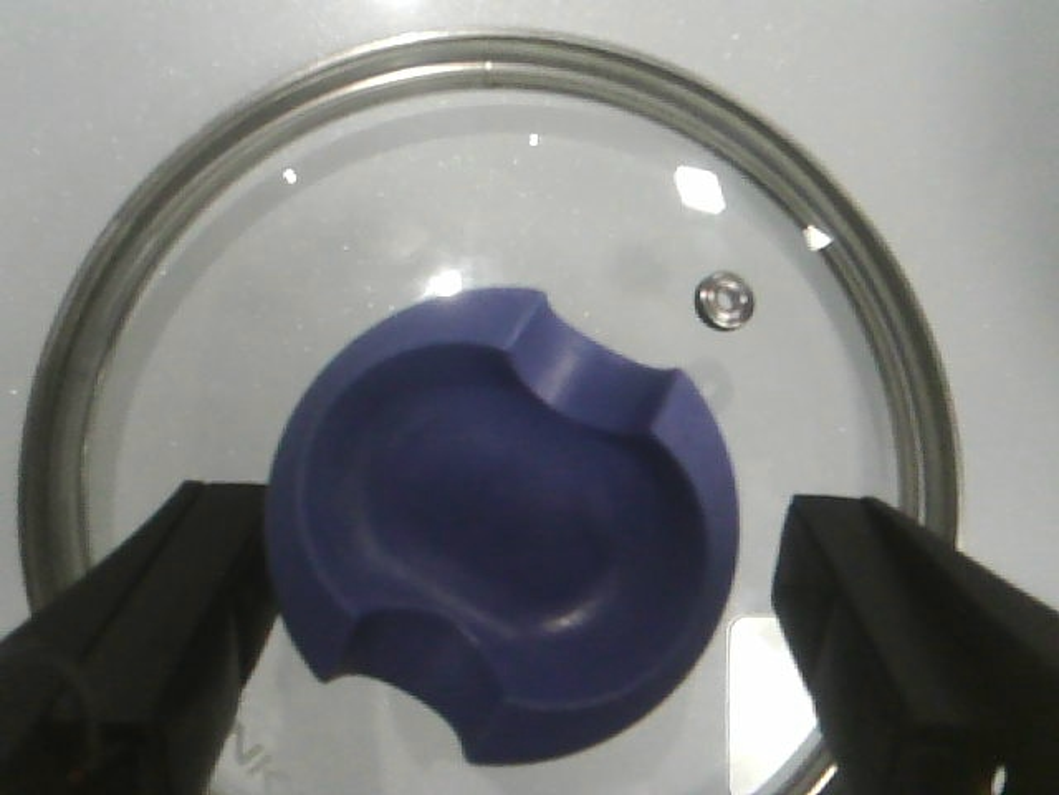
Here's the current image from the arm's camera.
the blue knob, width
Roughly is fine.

2 in

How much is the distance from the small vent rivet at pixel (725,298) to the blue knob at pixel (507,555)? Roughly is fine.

3 in

